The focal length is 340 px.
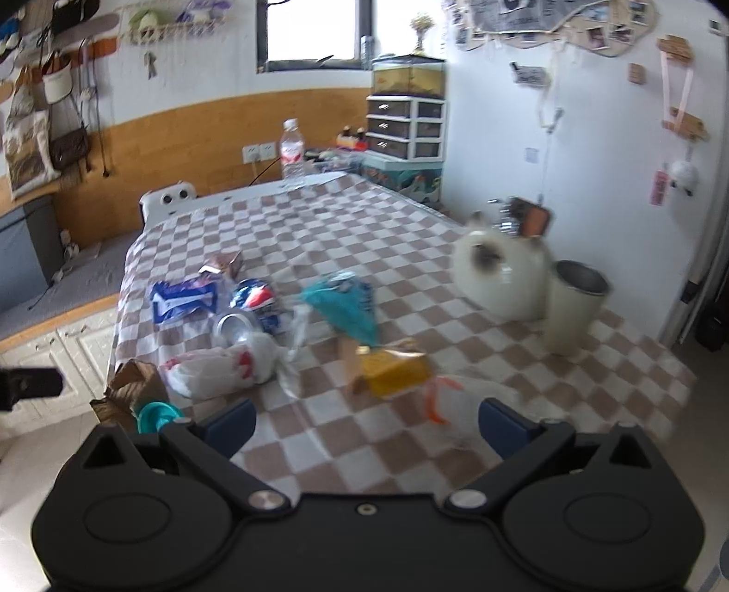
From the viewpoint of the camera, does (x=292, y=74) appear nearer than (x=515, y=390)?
No

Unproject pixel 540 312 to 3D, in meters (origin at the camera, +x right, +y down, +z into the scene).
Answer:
(0.241, 0.021, 0.431)

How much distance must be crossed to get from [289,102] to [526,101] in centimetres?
110.7

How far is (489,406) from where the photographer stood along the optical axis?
0.368ft

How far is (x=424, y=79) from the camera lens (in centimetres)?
121.9

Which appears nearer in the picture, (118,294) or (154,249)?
(154,249)

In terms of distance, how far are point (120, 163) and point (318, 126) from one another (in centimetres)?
101.0

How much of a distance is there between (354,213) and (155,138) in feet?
3.860

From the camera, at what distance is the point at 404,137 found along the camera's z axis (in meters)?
1.326

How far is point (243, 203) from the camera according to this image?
83.5 cm

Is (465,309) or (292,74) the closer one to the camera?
(465,309)

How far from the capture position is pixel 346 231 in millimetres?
700

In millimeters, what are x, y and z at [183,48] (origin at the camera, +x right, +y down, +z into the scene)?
(-820, -1142, 1102)

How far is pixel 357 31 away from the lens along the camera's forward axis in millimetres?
1519

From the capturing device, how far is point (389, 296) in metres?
0.495

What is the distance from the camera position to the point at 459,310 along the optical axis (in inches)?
18.32

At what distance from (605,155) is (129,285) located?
4.167 feet

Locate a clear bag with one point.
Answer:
[473,397]
